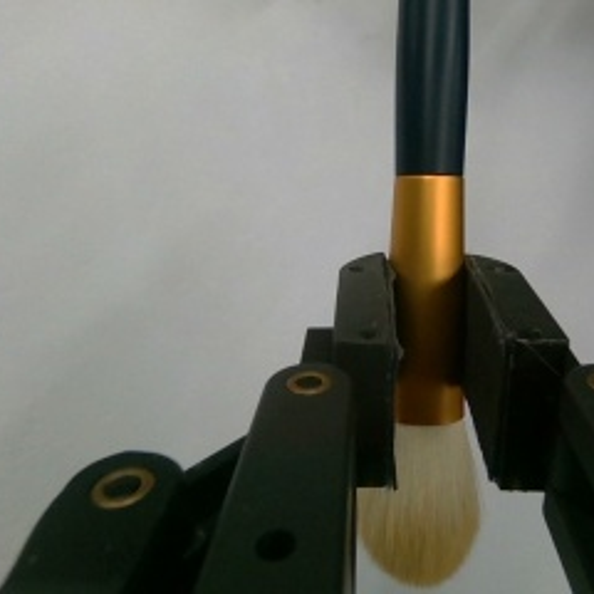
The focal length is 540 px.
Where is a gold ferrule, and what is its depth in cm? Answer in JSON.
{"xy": [426, 251], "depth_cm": 8.6}
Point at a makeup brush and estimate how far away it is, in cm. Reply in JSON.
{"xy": [419, 518], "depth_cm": 9.2}
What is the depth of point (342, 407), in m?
0.06
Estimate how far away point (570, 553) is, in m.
0.07
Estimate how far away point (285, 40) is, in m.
0.26
